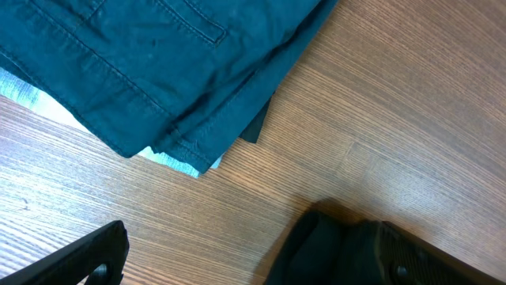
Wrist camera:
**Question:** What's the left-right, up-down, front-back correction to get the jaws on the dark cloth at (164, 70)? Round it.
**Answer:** left 0.06 metres, then up 0.04 metres, then forward 0.09 metres

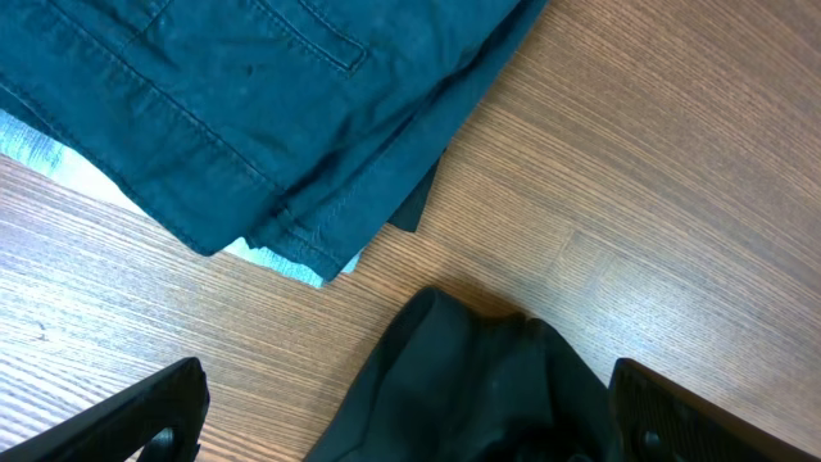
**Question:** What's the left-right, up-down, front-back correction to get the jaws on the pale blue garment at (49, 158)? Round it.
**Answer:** left 0.18 metres, then up 0.02 metres, then forward 0.13 metres

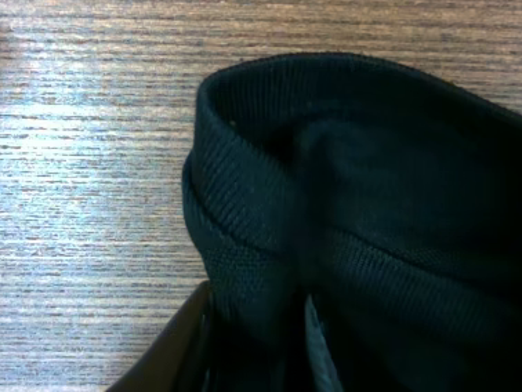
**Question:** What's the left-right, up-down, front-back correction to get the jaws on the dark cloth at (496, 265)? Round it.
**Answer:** right 0.06 metres, then up 0.00 metres, then forward 0.01 metres

